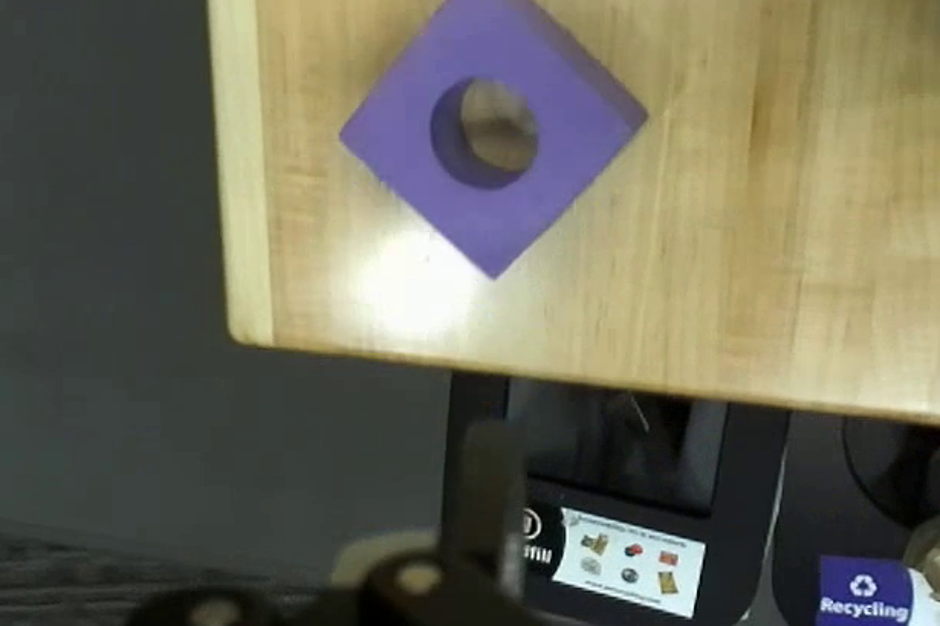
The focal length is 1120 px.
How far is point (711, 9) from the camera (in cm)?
39.2
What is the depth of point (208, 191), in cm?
153.7
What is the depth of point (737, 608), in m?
1.019
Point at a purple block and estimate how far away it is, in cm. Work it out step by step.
Pixel: (492, 37)
Endpoints: (413, 206), (569, 35)
Size in the image = sqrt((569 - 413)^2 + (206 - 35)^2) = 231 px
True size ≈ 8.0 cm
Distance from the camera = focal length * true size / size in the image = 1120 * 8.0 / 231 = 38.8 cm
